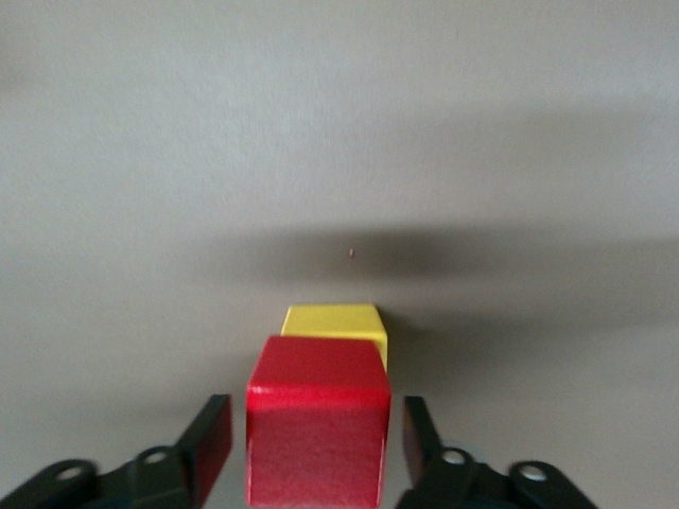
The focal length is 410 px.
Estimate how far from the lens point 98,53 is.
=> Depth: 21.0 centimeters.
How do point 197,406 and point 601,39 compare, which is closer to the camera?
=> Point 601,39, I think.
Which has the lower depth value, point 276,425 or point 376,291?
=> Point 276,425 is closer to the camera.
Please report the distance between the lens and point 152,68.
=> I'd say 21.3 centimeters.
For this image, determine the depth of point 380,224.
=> The camera is 23.2 centimeters from point 380,224.
